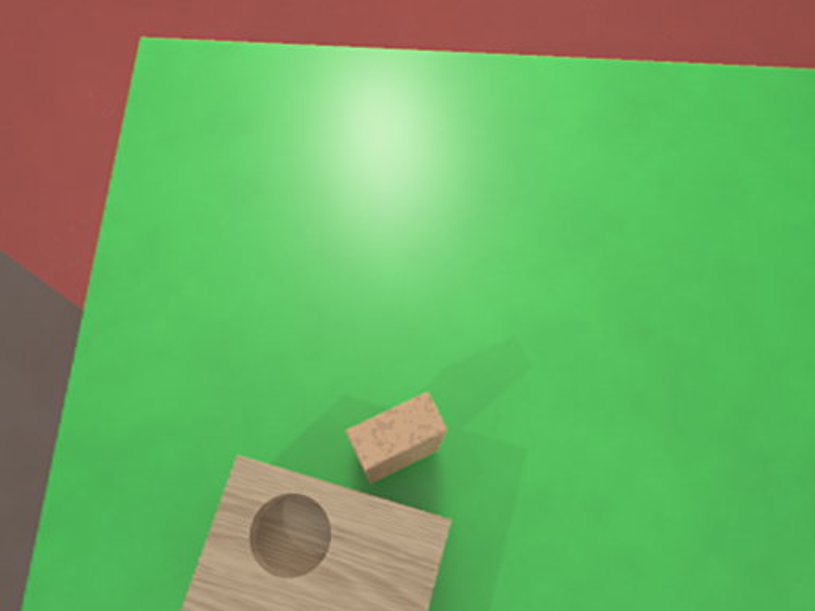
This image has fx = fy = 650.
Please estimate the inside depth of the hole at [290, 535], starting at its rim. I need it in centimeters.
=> 1.7
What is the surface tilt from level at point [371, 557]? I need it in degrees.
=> 0
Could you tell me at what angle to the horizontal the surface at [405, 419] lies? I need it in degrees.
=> 0
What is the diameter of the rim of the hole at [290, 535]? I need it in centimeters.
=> 3.7
